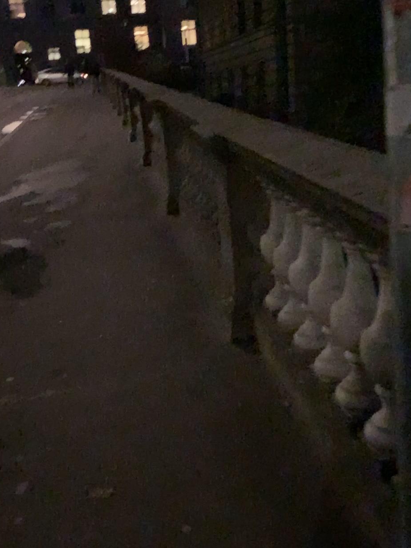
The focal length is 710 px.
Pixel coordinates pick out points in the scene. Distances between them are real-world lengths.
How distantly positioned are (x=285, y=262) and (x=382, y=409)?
1.03 m

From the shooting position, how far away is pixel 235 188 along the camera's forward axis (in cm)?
349

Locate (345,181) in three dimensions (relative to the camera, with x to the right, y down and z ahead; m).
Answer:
(0.37, -0.24, 1.86)

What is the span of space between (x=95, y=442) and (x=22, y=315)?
1708mm

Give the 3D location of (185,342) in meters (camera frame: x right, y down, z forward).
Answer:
(-0.10, 0.35, 3.66)

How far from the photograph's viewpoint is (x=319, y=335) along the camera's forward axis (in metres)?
2.64

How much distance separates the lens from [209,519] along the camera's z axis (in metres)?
2.28

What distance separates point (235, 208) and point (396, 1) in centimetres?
266

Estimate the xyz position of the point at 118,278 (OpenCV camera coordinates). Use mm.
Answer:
(-581, 31, 4811)

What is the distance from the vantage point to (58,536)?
229cm

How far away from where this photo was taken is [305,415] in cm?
267

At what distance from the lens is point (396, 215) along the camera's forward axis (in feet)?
3.39

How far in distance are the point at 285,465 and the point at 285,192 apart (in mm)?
995

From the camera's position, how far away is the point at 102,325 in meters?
4.01

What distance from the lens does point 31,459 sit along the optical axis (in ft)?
8.98

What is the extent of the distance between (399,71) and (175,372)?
2540 mm

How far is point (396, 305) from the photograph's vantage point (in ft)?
3.52
